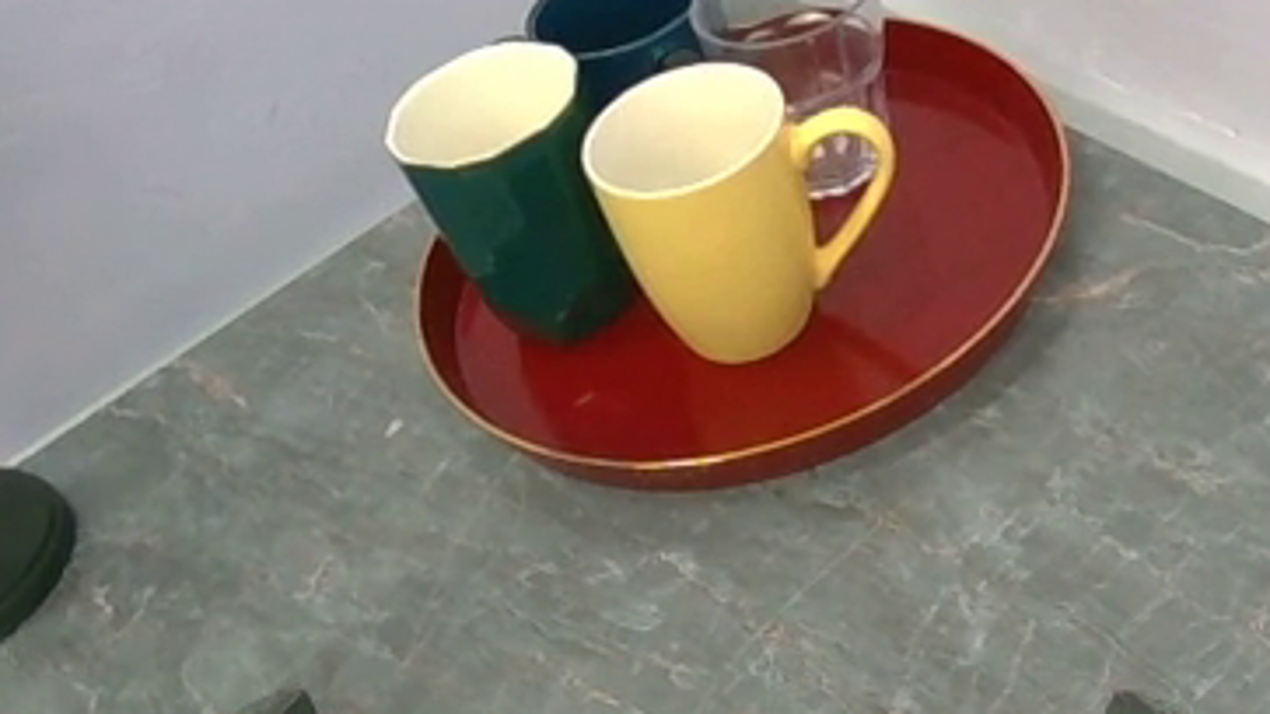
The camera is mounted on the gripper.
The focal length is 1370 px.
For the yellow mug at column 701, row 152, is its width over 2 inches? (Y/N) -> Y
What distance is the blue mug at column 614, row 12 from the camera at? Tell me briefly. -> The blue mug at column 614, row 12 appears at a camera distance of 25.9 inches.
